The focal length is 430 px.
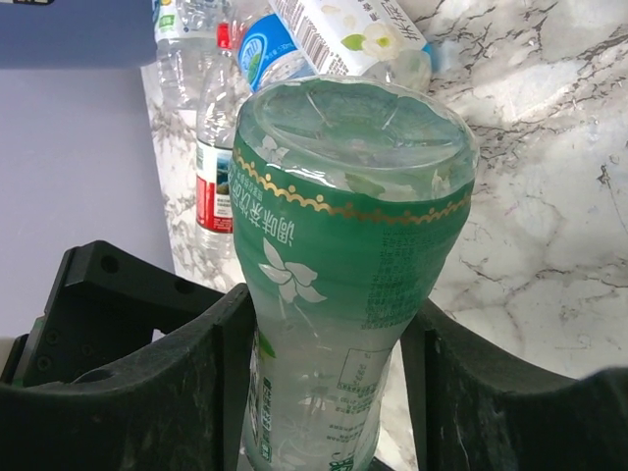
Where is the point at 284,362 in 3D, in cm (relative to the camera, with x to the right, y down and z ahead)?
(-0.8, 3.6, 12.3)

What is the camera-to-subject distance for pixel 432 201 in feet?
0.282

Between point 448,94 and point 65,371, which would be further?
point 448,94

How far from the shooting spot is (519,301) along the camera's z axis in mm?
232

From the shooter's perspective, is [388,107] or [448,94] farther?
[448,94]

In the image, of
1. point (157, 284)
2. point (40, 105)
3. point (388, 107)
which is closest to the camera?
point (388, 107)

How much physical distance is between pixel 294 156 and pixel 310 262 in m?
0.023

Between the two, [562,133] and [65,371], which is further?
[562,133]

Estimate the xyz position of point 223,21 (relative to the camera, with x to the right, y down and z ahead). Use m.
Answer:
(-0.084, -0.200, 0.404)

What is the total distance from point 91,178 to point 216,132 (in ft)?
1.472

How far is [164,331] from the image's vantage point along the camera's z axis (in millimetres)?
199

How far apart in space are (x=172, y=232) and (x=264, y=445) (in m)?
0.652

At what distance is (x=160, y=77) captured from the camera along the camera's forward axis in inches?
17.99

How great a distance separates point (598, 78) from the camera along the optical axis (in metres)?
0.180

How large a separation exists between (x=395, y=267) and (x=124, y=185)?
0.766 meters

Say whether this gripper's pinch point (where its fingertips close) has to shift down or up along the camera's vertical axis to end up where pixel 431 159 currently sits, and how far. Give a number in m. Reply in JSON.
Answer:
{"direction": "up", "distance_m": 0.036}

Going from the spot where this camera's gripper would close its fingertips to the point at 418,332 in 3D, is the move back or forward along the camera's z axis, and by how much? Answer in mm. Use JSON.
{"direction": "back", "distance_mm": 38}

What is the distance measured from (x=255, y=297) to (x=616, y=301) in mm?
177

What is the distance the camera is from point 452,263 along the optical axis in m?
0.267

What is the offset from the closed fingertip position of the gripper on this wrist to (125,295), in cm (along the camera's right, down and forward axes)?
(-8.2, 0.5, 3.1)

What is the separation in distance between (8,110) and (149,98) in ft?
0.655

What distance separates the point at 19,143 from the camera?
0.684m

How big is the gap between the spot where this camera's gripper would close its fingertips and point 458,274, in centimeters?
14.5

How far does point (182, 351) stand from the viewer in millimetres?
88

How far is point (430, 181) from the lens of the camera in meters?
0.088

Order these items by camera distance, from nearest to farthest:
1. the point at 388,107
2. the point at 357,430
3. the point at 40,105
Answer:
the point at 388,107 → the point at 357,430 → the point at 40,105

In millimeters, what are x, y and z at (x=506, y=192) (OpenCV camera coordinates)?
(106, -24, 227)
